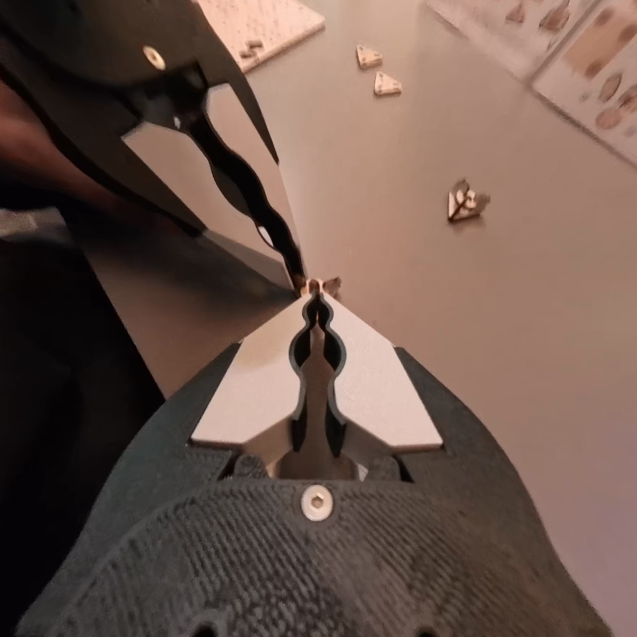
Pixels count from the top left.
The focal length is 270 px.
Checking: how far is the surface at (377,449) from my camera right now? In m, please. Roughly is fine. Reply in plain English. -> Relative to the camera, the surface at (377,449) sits at a depth of 0.07 meters.
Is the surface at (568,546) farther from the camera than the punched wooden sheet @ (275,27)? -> No
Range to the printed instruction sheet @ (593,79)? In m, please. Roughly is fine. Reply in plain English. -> The camera sees the printed instruction sheet @ (593,79) at a depth of 0.25 meters.
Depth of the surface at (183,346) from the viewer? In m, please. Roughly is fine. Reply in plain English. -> The surface at (183,346) appears at a camera distance of 0.16 meters.
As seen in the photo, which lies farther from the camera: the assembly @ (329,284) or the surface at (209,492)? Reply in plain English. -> Of the two, the assembly @ (329,284) and the surface at (209,492), the farther is the assembly @ (329,284).
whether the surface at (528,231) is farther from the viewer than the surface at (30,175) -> Yes
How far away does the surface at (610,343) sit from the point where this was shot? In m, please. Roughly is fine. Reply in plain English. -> The surface at (610,343) is at a depth of 0.19 meters.
